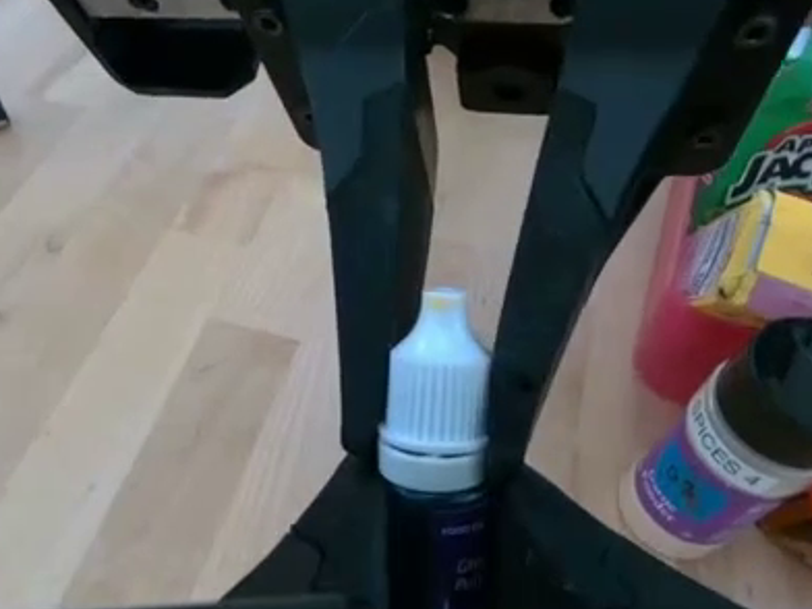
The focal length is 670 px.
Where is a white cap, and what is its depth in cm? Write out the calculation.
Pixel: (433, 431)
Opposite edges: (430, 492), (440, 289)
Apparent size = √((440 − 430)² + (492 − 289)²) = 203 px
Actual size ≈ 2.7 cm
Distance from the camera = focal length × actual size ÷ apparent size = 670 × 2.7 ÷ 203 = 8.9 cm
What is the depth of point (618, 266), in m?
0.37
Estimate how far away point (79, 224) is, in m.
0.37
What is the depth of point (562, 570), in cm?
6.6
